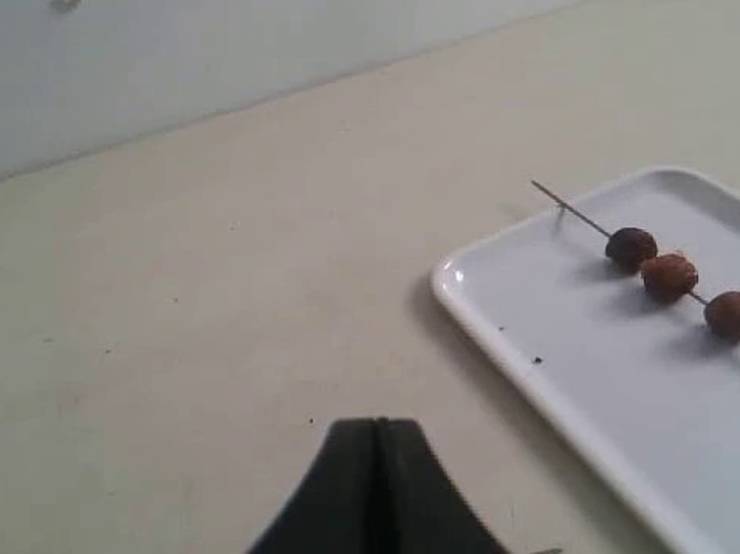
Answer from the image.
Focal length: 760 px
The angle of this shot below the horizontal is 39°.
